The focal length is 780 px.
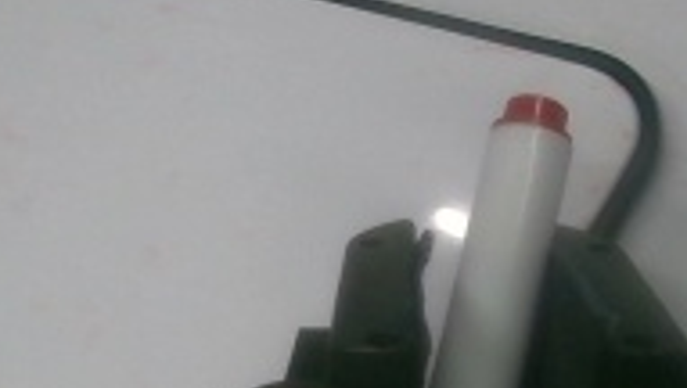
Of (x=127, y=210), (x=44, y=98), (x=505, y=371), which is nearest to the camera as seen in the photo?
(x=505, y=371)

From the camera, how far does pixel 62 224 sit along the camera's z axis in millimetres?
165

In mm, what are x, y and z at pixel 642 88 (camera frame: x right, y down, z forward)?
(50, -18, 129)

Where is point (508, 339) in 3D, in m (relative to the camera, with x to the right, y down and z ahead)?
(0.019, 0.016, 0.086)

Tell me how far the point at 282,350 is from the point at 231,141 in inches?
1.98

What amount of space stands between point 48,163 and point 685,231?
5.22 inches

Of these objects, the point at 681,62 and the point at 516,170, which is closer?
the point at 516,170

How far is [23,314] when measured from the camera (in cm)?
15.5

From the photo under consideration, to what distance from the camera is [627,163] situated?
12.2cm

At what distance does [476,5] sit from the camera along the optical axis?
16.0 cm

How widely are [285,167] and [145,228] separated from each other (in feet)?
0.099

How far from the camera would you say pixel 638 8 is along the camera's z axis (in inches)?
5.68

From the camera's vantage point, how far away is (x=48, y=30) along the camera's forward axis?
209mm

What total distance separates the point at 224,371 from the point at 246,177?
0.040m

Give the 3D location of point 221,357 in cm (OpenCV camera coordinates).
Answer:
(-2.0, 2.8, 13.1)

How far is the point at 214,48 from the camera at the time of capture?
7.06 inches

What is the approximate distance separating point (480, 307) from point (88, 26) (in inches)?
5.90

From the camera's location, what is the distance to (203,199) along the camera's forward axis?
0.154m

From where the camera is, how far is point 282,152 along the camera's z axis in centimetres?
15.3

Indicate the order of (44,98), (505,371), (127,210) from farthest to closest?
(44,98), (127,210), (505,371)

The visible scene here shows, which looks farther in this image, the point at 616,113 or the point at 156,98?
the point at 156,98

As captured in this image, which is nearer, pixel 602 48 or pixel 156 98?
pixel 602 48

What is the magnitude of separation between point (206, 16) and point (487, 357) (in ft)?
0.415
